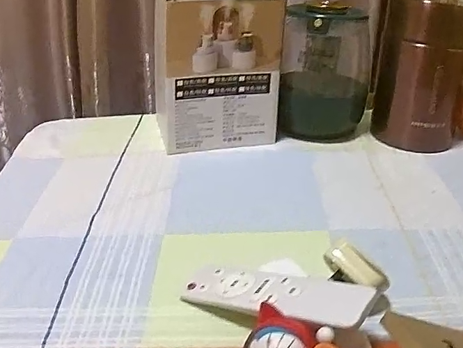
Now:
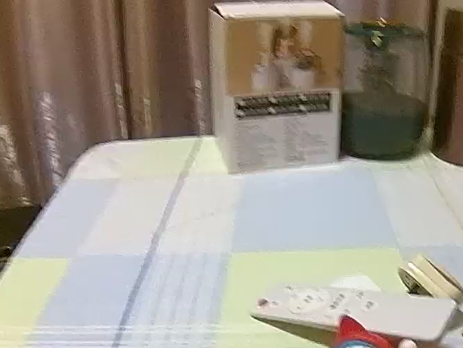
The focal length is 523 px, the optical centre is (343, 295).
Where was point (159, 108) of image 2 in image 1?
[108, 81]
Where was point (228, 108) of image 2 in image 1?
[168, 88]
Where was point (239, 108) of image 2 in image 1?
[179, 89]
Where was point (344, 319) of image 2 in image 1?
[263, 306]
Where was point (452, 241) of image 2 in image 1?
[383, 225]
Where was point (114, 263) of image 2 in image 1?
[51, 245]
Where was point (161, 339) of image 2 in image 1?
[94, 322]
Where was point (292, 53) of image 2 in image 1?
[233, 35]
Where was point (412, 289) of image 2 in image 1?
[335, 275]
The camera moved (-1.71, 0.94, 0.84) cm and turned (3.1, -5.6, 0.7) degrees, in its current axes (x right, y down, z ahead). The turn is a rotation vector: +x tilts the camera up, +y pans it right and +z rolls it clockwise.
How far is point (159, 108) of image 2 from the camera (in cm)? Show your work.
In image 1: (108, 81)
Lens distortion: too large to triangulate
Estimated depth ≈ 133.0 cm
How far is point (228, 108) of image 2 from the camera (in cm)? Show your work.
In image 1: (168, 88)
Lens distortion: too large to triangulate
Estimated depth ≈ 53.0 cm
